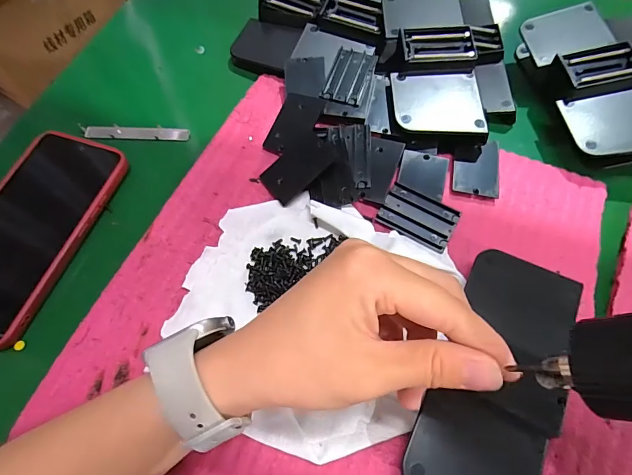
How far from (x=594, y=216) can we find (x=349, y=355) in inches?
10.23

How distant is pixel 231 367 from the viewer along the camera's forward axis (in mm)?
169

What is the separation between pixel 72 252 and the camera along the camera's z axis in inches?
11.31

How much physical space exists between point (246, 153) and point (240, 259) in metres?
0.10

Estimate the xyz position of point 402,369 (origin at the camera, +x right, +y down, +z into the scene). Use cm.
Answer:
(3.6, 5.5, 16.2)

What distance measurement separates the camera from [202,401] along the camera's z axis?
17.0cm

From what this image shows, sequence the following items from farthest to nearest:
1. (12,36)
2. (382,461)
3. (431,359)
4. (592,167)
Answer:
(12,36), (592,167), (382,461), (431,359)

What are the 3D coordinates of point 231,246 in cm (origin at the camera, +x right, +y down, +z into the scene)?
(-6.0, 0.6, 28.1)

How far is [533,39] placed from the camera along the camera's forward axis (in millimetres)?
355

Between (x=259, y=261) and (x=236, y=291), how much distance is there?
0.03m

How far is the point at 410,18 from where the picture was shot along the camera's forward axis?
13.76 inches

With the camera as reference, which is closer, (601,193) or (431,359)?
(431,359)

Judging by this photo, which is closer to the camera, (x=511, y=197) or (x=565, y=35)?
(x=511, y=197)

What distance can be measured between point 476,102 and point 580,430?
239 millimetres

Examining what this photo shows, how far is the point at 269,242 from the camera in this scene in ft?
0.93

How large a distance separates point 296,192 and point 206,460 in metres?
0.18

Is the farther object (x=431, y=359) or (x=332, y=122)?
(x=332, y=122)

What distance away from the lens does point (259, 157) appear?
321 mm

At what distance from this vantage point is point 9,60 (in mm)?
1142

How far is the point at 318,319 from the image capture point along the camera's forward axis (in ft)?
0.52

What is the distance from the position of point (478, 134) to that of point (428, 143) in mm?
38

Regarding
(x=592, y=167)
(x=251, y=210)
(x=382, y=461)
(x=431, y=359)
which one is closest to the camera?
(x=431, y=359)

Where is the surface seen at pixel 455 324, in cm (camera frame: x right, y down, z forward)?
(5.8, 3.7, 16.4)
